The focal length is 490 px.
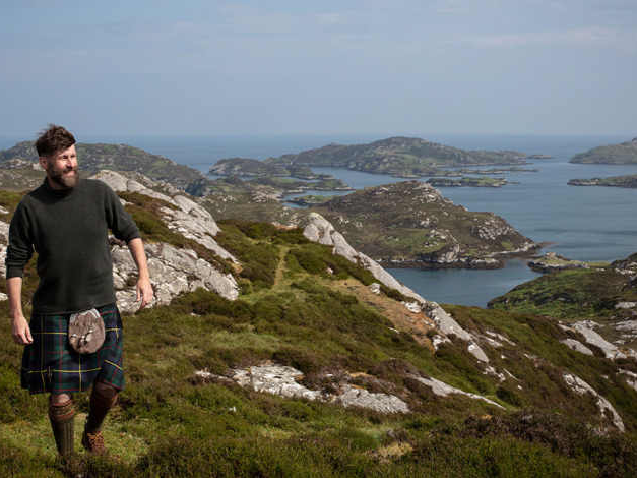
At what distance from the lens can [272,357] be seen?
16455mm

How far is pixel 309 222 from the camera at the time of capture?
145 ft

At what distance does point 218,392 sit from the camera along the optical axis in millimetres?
11425

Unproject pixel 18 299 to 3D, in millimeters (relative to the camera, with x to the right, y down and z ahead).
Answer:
(-3364, 682, 5648)

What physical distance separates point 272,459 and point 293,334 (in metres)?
13.3

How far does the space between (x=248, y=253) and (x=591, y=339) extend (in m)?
32.8

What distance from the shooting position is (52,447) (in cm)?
792

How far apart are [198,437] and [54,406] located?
3.30 meters

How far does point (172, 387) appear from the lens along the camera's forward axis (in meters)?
11.2

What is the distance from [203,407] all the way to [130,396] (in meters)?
1.52

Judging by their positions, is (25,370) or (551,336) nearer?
(25,370)

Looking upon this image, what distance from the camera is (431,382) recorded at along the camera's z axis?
18.4 metres

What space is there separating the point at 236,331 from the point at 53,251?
13.7 metres

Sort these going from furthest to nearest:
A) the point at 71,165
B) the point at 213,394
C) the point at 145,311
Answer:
the point at 145,311 > the point at 213,394 > the point at 71,165

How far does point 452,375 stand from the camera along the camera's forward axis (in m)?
22.7

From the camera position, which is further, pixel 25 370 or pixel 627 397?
pixel 627 397

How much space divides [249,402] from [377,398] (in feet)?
14.3

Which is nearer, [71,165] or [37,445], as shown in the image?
[71,165]

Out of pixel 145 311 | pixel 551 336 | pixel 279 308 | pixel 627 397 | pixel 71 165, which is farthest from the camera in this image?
pixel 551 336

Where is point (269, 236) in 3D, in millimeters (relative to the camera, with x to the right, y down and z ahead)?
(-4018, -198, 40752)

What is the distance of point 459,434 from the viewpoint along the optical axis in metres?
9.11

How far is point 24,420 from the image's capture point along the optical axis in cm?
912

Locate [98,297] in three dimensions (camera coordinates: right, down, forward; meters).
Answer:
(-2.63, 0.70, 5.95)
